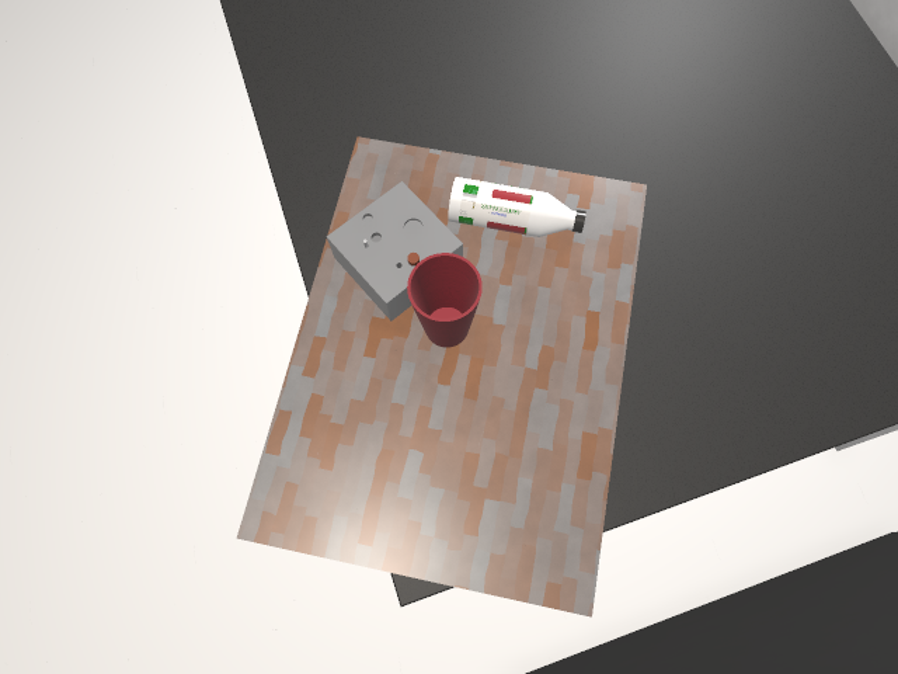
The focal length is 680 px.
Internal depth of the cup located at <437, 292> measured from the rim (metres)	0.125
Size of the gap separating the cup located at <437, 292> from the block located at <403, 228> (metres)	0.018
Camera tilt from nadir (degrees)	20
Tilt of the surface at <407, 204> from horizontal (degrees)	0
